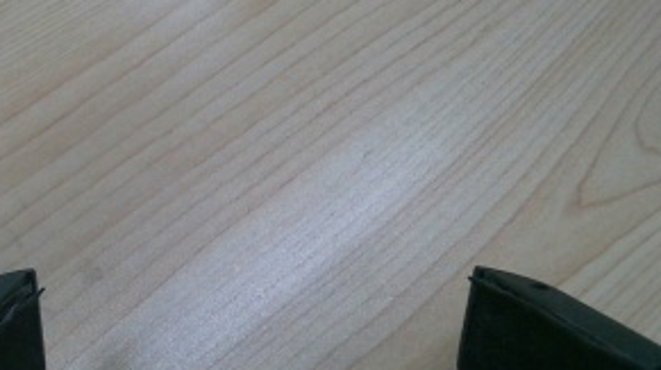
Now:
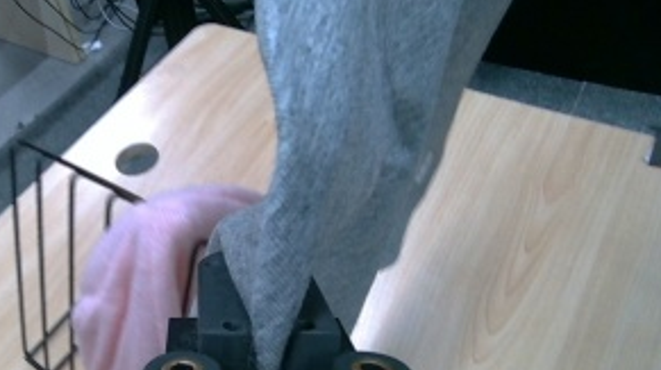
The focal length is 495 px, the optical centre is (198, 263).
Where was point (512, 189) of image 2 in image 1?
out of view
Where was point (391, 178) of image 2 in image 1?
out of view
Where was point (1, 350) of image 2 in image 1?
out of view
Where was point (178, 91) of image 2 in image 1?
out of view
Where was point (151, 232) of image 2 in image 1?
out of view
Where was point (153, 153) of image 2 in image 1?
out of view
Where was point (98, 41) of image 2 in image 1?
out of view
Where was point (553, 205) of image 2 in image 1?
out of view
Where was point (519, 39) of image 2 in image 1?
out of view
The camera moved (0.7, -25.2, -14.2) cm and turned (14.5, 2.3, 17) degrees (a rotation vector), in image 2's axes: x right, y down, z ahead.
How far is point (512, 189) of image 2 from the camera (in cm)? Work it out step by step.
In image 1: out of view, so can't triangulate
Estimated depth ≈ 45.1 cm
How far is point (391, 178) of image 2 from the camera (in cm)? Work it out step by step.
In image 1: out of view, so can't triangulate
Estimated depth ≈ 10.7 cm
